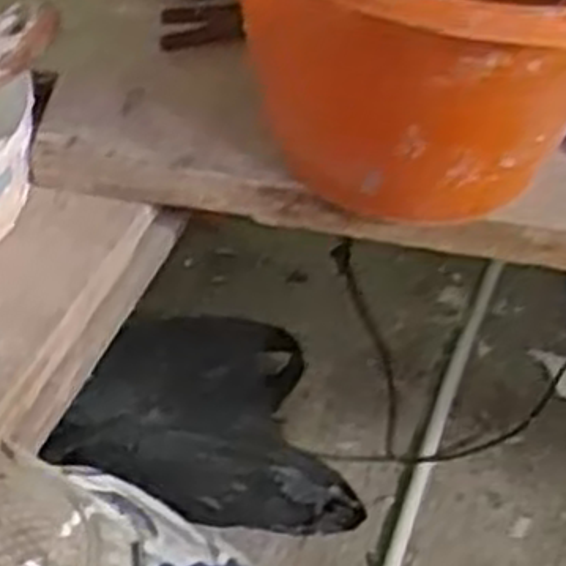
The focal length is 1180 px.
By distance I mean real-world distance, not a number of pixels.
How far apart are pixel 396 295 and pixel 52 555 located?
1.31m

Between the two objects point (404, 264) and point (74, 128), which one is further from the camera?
point (404, 264)

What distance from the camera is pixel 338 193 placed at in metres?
0.60

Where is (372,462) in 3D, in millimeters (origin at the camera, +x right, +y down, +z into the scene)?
(111, 225, 1508)

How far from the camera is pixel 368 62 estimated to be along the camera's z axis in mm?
502

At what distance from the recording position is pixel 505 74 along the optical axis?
0.51 m

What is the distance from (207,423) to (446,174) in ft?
2.74

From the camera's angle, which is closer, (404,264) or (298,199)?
(298,199)

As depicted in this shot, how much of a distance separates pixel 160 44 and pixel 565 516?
38.75 inches

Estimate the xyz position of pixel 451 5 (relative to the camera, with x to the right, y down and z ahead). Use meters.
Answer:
(0.063, -0.105, 0.455)

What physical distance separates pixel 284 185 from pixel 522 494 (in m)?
0.97

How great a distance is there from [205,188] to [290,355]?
0.90 metres

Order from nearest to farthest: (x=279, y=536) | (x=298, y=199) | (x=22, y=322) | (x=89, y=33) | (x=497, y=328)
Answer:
(x=22, y=322)
(x=298, y=199)
(x=89, y=33)
(x=279, y=536)
(x=497, y=328)

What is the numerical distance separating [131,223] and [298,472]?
2.533 ft

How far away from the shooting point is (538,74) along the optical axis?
1.683 ft

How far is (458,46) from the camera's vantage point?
48.8cm

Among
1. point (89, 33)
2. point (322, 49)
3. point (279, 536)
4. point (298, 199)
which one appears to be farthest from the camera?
point (279, 536)

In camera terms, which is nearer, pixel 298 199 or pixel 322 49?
pixel 322 49

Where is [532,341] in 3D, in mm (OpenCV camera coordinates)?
(350, 82, 1723)

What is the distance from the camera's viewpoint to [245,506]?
1342mm

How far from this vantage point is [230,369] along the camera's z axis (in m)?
1.46

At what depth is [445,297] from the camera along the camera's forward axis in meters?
1.71

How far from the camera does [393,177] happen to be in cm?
57.8
